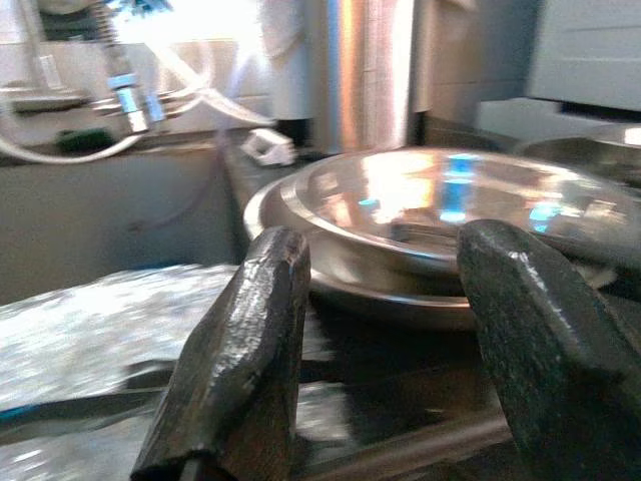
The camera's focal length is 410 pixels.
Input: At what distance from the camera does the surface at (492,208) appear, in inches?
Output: It's roughly 8.0in from the lens.
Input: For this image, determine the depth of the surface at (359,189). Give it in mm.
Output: It's about 221mm away.
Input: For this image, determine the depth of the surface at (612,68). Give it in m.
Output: Approximately 0.414m.
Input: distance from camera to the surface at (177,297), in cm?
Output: Roughly 15.0cm from the viewpoint.
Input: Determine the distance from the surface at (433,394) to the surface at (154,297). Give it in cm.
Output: 10.6cm or so.
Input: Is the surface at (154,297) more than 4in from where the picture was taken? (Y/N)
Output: Y
